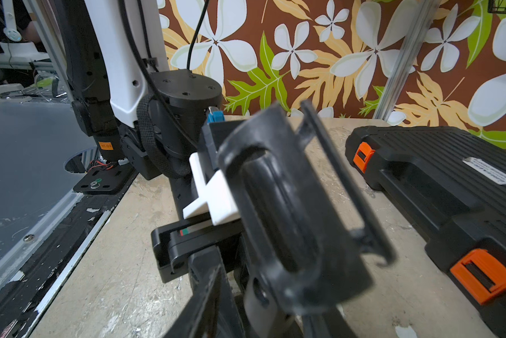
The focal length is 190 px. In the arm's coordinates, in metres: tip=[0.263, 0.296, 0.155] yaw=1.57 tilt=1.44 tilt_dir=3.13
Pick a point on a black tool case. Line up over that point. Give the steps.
Black tool case: pixel (468, 213)
Where the gripper would land: (258, 277)
Gap right in the picture ~ 0.267 m
Gap up in the picture ~ 0.118 m
Picture right, in the arm's axes = (cos(yaw), sin(yaw)) = (cos(1.57), sin(1.57)) = (0.001, 1.000)
Picture up, in the arm's axes = (-sin(yaw), cos(yaw)) = (-1.000, 0.001)
Move = gap right * picture right + gap up * picture up = 0.267 * (0.001, 1.000) + 0.118 * (-1.000, 0.001) = (-0.118, 0.267) m
Target = tip + move = (0.263, 0.296) + (-0.118, 0.267) = (0.145, 0.563) m
Distance to move = sqrt((-0.118)**2 + 0.267**2) = 0.292 m
Lined up before the move (within 0.02 m)? 0.292 >= 0.02, so no
